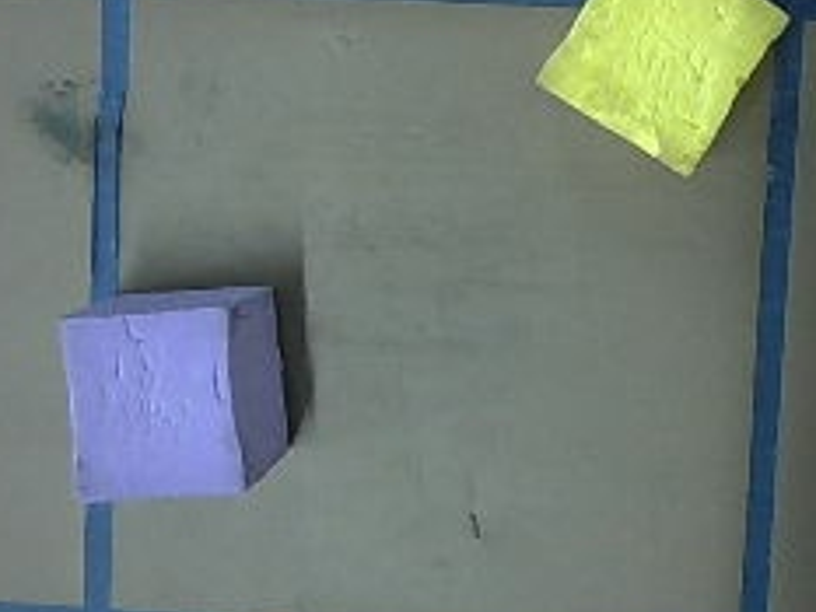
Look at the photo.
[request] How wide should I open the fingers to get around the purple block?
A) 7.1 cm
B) 1.7 cm
C) 3.5 cm
[reply] A) 7.1 cm
